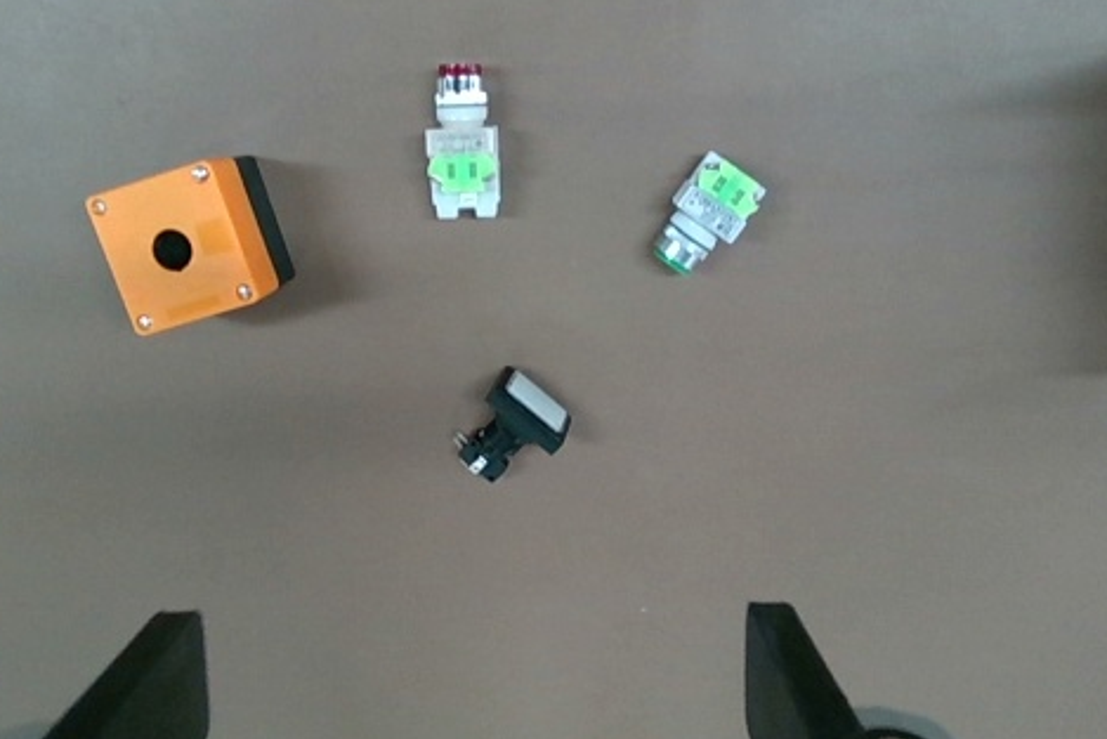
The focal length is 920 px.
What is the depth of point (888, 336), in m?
0.525
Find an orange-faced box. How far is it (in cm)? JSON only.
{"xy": [192, 242], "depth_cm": 46.6}
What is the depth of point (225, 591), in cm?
57.8
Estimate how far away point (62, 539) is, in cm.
57.6
